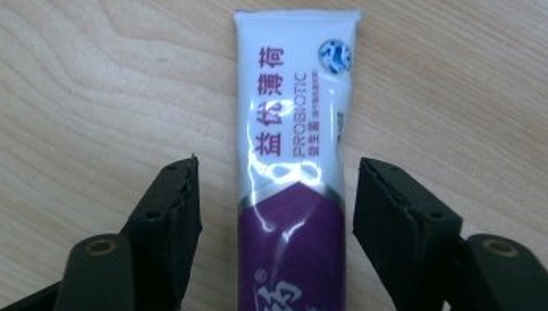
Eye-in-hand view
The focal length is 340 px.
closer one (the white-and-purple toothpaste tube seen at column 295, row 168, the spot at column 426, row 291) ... spot at column 426, row 291
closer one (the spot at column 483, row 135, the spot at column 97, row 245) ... spot at column 97, row 245
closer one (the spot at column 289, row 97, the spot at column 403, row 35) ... spot at column 289, row 97
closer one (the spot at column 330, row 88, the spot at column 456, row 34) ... spot at column 330, row 88
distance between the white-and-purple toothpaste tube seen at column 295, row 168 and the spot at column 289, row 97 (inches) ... 0.9
